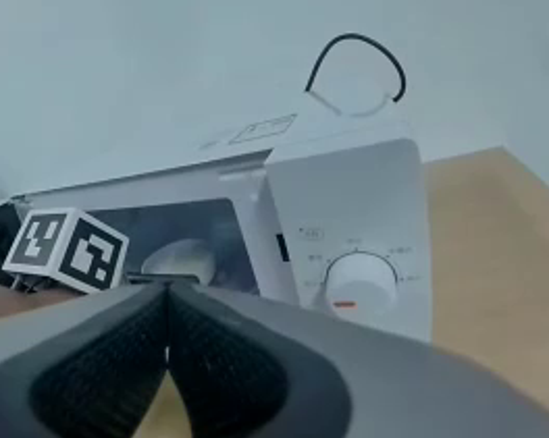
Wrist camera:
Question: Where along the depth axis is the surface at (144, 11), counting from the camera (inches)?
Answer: 25.1

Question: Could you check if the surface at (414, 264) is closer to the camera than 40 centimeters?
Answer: yes

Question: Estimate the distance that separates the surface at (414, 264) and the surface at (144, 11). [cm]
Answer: 81.8

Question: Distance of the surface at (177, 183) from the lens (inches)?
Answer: 8.9

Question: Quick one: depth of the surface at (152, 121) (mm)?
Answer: 794

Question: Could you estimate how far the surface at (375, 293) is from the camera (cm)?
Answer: 17.6

